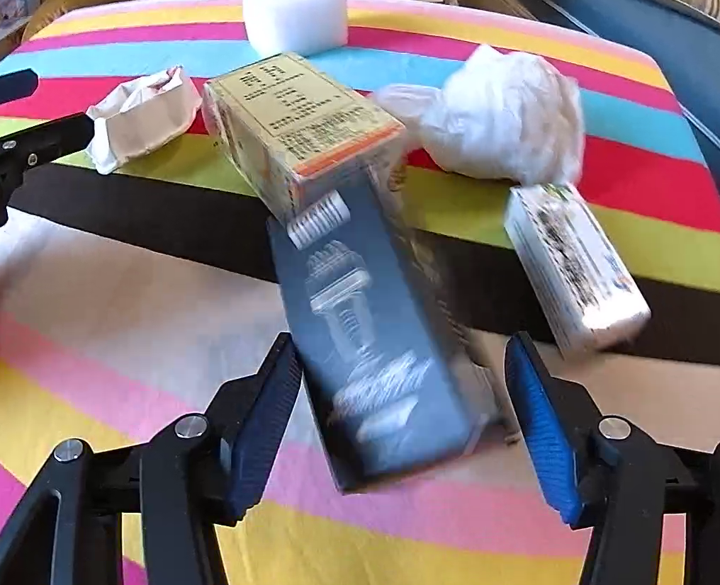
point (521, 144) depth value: 18.1 centimeters
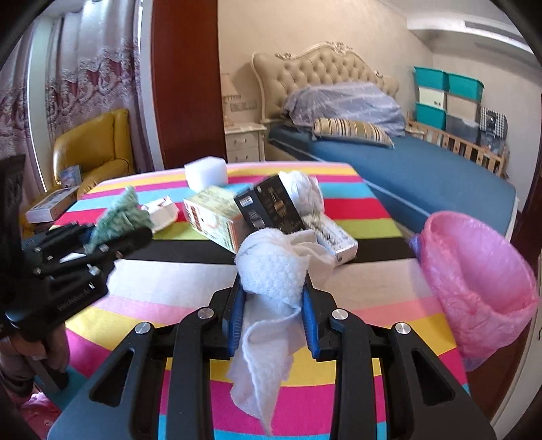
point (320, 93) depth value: 146.1 centimeters
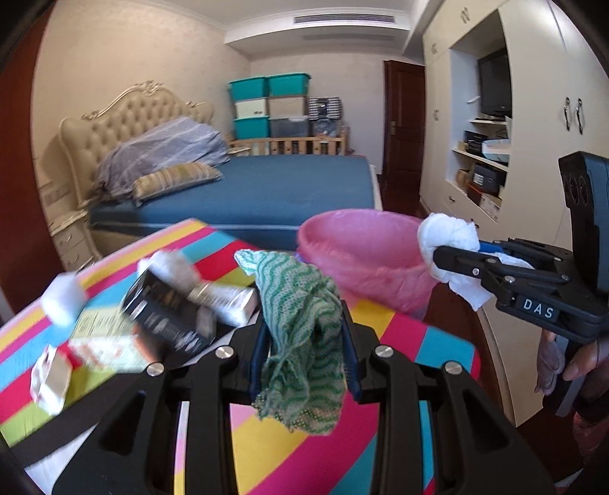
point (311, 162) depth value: 174.4 centimeters
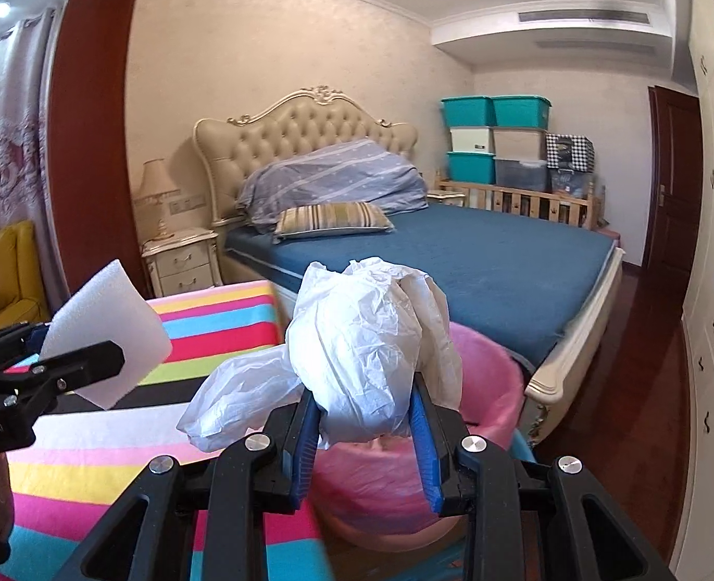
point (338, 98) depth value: 228.8 centimeters
